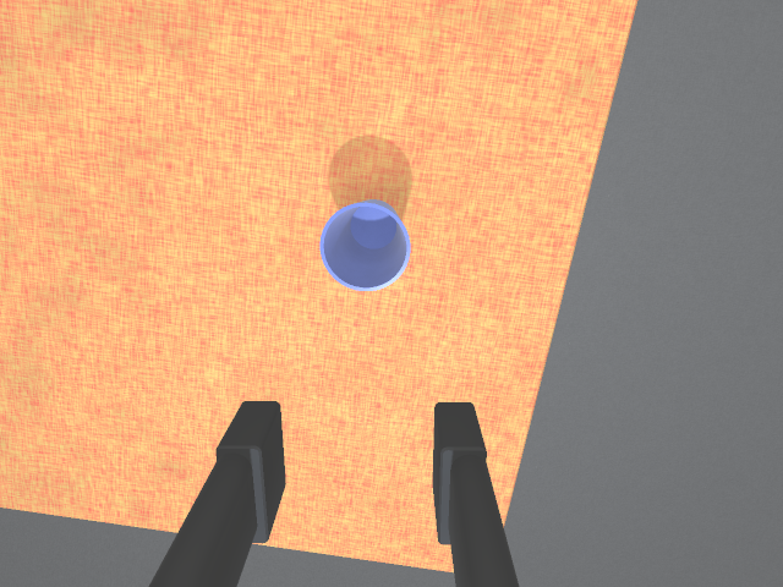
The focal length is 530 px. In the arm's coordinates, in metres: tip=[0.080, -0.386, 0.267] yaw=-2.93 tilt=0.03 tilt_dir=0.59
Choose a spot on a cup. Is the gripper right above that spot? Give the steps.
Cup: at (365, 246)
Where the gripper would land: (397, 221)
Offset right in the image ≈ -0.033 m
Offset up in the image ≈ -0.033 m
Image right, in the arm's axes = (cos(yaw), sin(yaw)) = (cos(-2.93), sin(-2.93)) = (-0.978, -0.210)
Image up, in the arm's axes = (-sin(yaw), cos(yaw)) = (0.210, -0.978)
Move = offset right × image right + offset up × image up = -0.033 × (-0.978, -0.210) + (-0.033) × (0.210, -0.978) = (0.025, 0.039) m
Goal = tip + move = (0.080, -0.386) + (0.025, 0.039) = (0.105, -0.347) m
Distance to move = √(0.025² + 0.039²) = 0.046 m
Lined up (within 0.02 m)? 0.046 ≥ 0.02, so no
